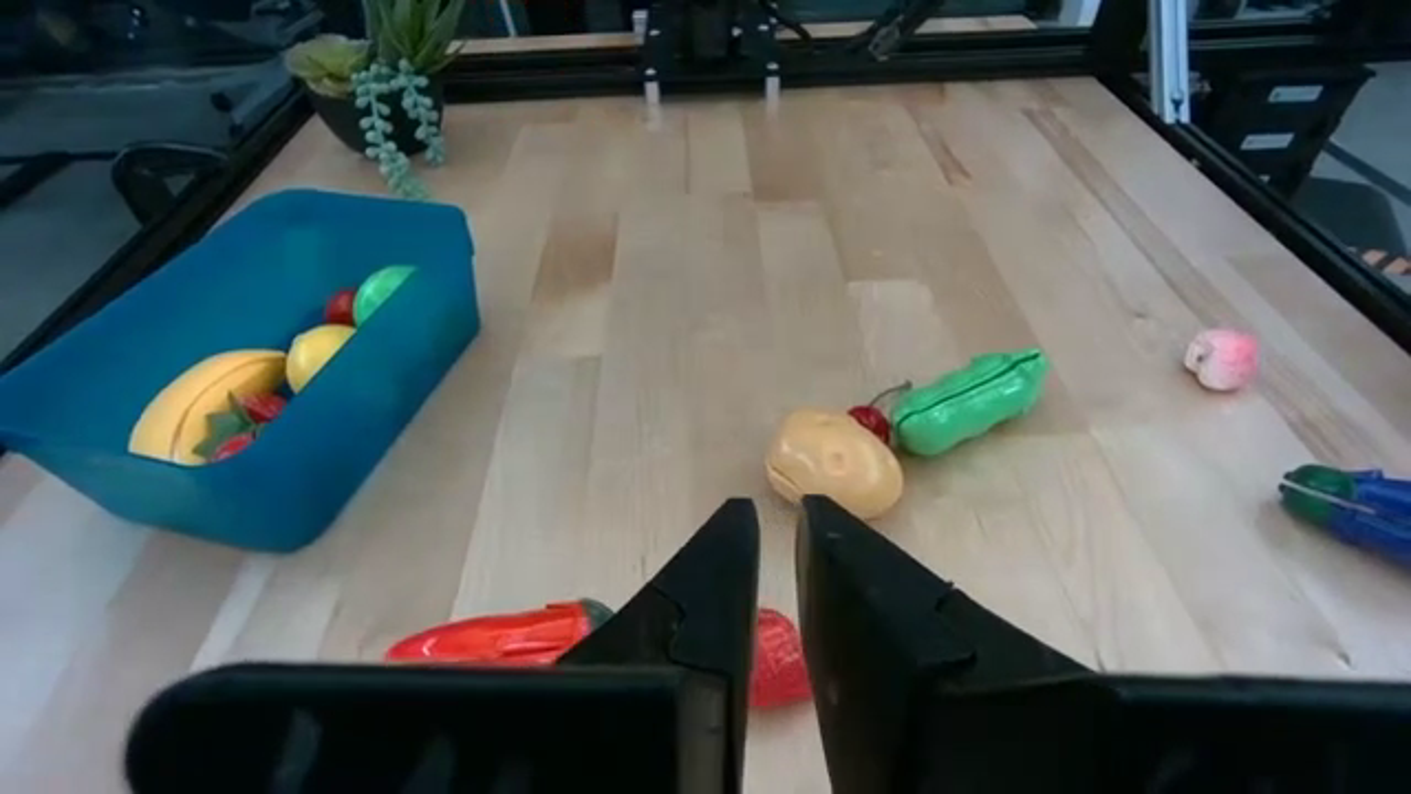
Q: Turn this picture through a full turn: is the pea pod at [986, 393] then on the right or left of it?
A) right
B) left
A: A
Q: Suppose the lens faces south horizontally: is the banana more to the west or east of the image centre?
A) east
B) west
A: A
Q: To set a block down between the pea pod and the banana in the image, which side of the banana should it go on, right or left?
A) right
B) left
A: A
